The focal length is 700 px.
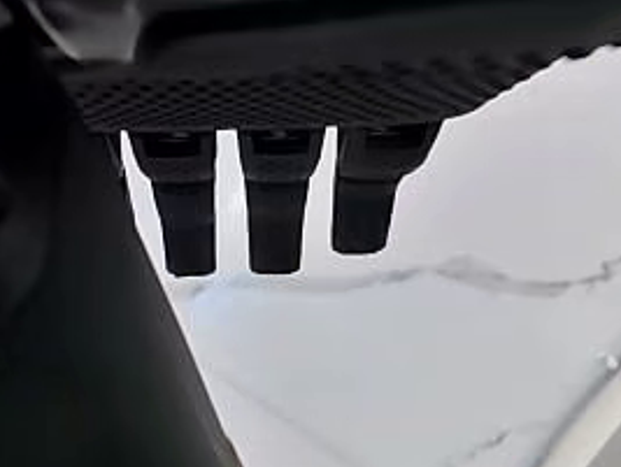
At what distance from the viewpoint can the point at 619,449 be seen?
1.224 feet

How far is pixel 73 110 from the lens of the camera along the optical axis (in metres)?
0.06

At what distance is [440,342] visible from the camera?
50.5cm

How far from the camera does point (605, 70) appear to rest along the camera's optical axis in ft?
1.67

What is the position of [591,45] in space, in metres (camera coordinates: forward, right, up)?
(0.069, 0.025, 0.017)

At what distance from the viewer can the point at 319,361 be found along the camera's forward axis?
516 mm

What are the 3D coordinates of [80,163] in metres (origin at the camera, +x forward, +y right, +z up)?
(0.057, -0.019, 0.006)

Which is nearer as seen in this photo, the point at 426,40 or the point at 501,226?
the point at 426,40

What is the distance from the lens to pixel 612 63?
0.51 meters

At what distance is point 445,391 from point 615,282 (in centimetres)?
13.2

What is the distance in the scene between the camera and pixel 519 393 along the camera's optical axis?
0.49 metres

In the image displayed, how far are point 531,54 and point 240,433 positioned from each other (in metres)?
0.49

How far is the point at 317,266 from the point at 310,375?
82 millimetres

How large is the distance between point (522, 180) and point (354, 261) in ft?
0.41

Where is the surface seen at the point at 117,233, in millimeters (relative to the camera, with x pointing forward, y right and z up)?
(59, -17, 0)

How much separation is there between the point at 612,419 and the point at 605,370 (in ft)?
0.16

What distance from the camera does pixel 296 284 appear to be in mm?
525

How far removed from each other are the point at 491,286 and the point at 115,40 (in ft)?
1.55

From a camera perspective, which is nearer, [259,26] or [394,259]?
[259,26]

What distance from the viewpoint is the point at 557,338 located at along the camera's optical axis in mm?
495
